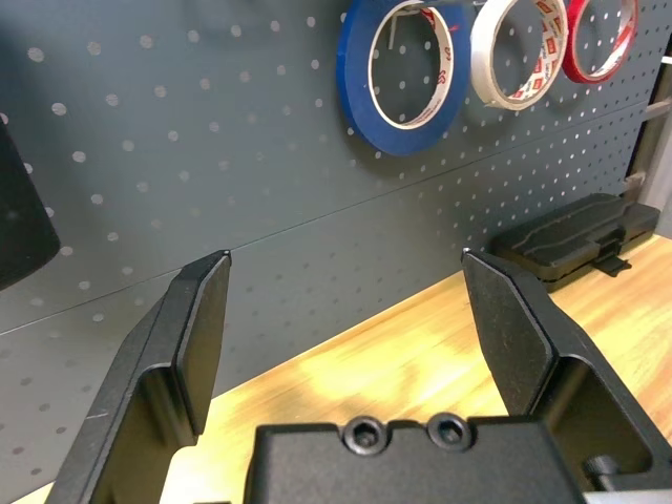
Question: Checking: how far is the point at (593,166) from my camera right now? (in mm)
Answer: Approx. 527 mm

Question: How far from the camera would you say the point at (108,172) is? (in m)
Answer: Approx. 0.226 m

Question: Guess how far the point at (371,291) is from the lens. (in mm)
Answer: Approx. 393 mm

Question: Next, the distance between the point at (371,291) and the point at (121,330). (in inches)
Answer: Approx. 8.4 in

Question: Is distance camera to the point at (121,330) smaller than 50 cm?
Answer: Yes

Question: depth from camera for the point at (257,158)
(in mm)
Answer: Approx. 271 mm

